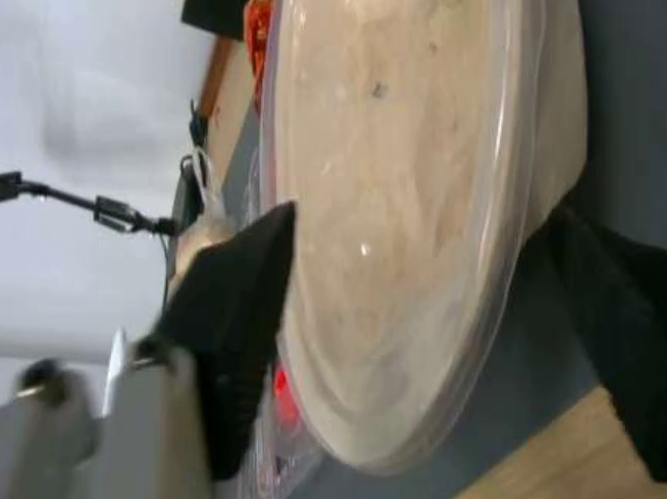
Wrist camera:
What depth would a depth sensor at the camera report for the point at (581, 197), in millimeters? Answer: 154 mm.
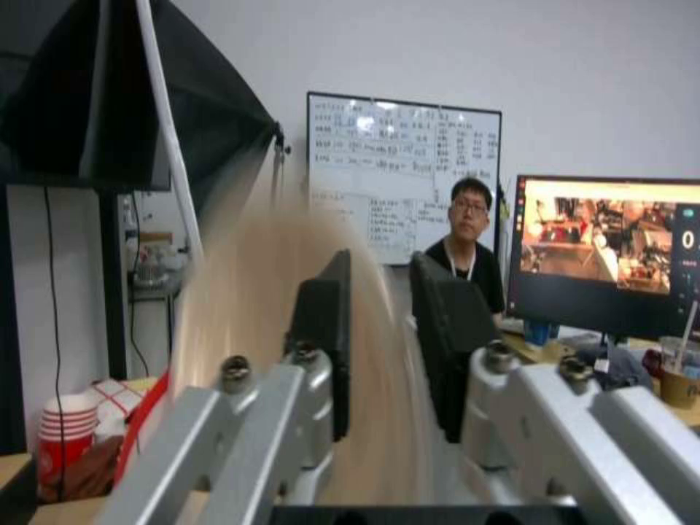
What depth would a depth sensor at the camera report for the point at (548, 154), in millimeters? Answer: 2773 mm.
